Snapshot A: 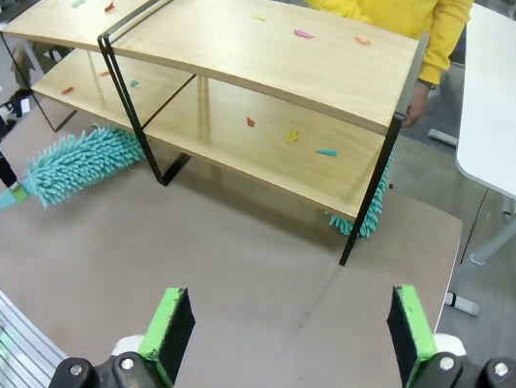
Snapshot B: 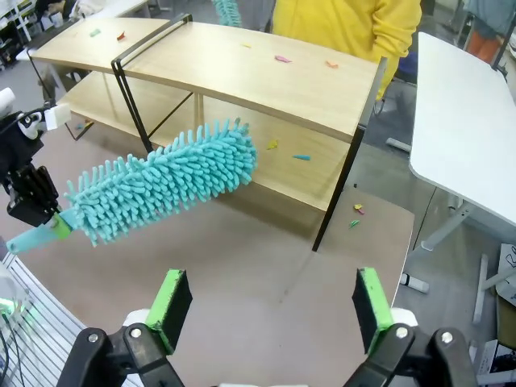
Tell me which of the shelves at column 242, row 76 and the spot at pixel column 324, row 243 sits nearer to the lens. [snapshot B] shelves at column 242, row 76
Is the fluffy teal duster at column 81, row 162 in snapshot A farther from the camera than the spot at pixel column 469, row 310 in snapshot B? No
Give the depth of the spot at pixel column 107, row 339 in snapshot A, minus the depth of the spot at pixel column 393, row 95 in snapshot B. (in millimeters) -1490
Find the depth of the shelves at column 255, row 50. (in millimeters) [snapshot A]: 427
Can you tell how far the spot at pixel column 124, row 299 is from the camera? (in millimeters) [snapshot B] 546
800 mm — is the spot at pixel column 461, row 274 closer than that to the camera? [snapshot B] No
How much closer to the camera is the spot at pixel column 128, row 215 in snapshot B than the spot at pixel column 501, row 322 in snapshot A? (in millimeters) 755
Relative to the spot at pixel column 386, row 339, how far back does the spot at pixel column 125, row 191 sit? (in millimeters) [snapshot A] 213
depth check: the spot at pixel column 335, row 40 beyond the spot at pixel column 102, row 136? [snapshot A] No
